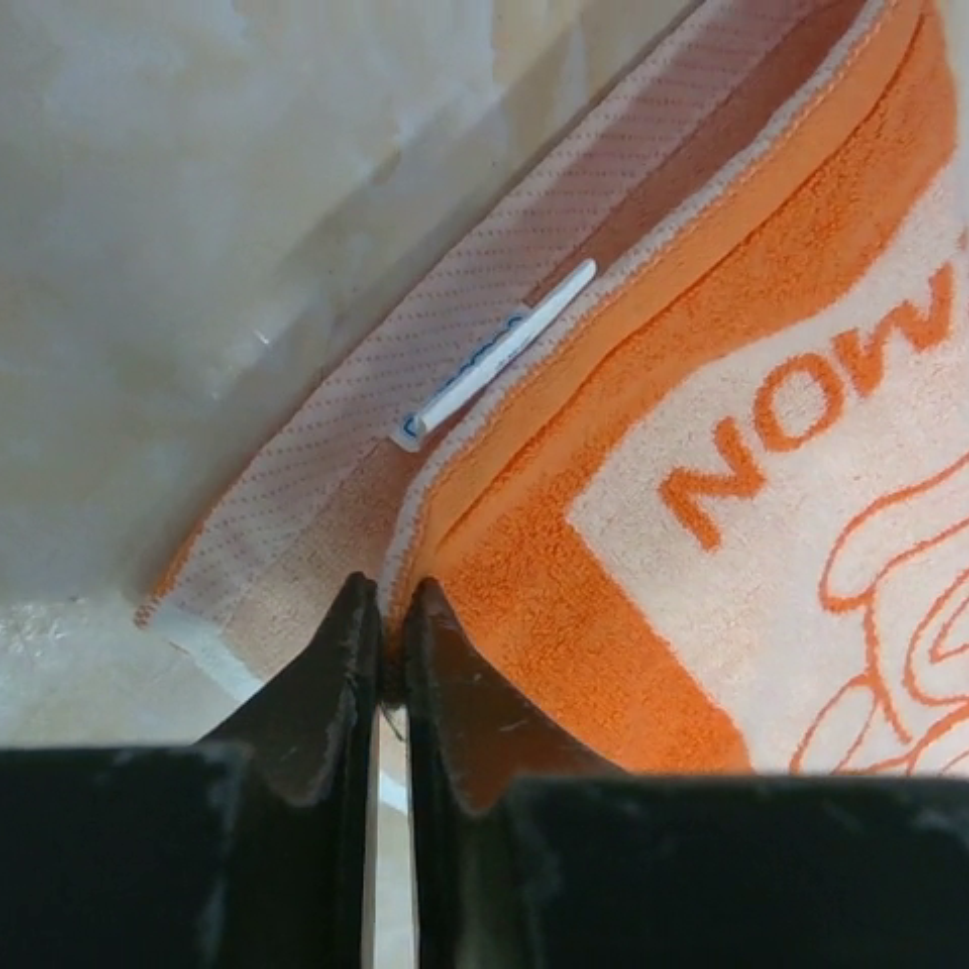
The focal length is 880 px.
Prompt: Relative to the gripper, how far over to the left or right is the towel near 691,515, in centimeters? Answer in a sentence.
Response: Taken left-right from the claw, the towel near 691,515 is located 7.0 centimeters right.

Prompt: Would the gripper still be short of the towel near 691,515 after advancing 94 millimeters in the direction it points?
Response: no

